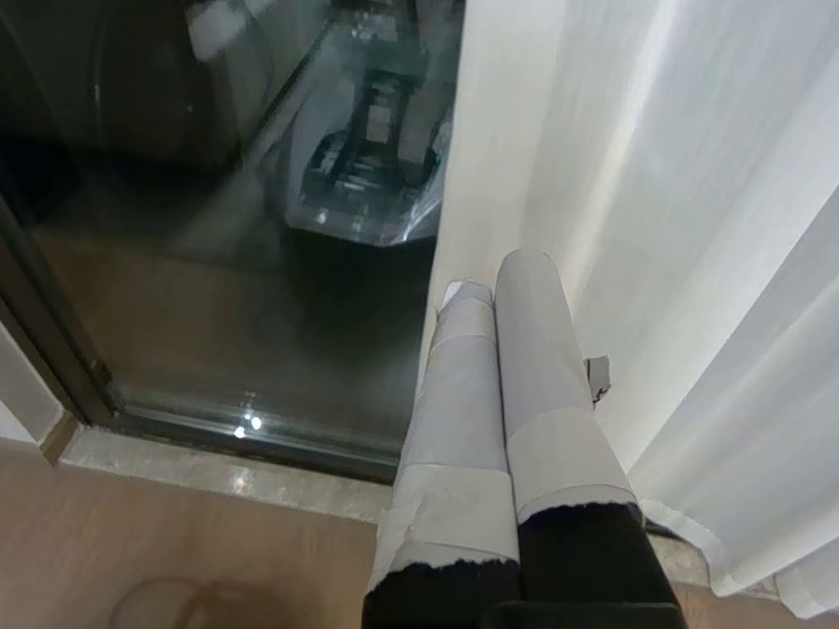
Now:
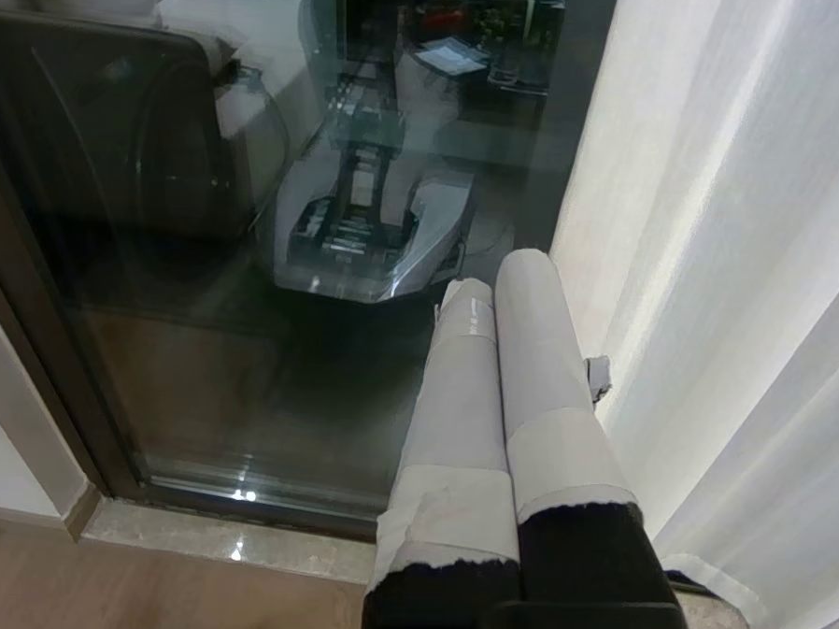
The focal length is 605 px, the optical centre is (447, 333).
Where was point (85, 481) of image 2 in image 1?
[60, 409]
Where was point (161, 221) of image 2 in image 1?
[133, 147]
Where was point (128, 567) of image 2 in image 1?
[108, 493]
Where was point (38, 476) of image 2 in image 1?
[14, 403]
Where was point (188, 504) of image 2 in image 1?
[167, 433]
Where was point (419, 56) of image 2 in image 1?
out of view
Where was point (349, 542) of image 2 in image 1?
[328, 475]
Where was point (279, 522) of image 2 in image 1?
[255, 454]
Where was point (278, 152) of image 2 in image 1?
[258, 79]
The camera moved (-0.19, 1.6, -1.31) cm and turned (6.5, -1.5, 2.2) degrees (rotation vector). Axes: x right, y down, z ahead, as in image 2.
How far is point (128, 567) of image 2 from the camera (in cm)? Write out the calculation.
In image 1: (108, 493)
Lens distortion: small
Without the rotation = (108, 493) rotated by (-6.5, 1.5, -2.2) degrees = (124, 579)
Parallax in y = 579 − 567 = 12 px
Pixels from centre = 579 − 333 = 246 px
Depth = (focal length × move down − pixels from centre × move ahead) / parallax = (605 × 1.6 − 246 × (-1.31)) / 12 = (968 − (-322.26)) / 12 = 1290.26 / 12 = 107.5 cm
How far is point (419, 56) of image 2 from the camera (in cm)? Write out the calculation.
In image 1: out of view, so can't triangulate
Depth by eye ≈ 55.4 cm
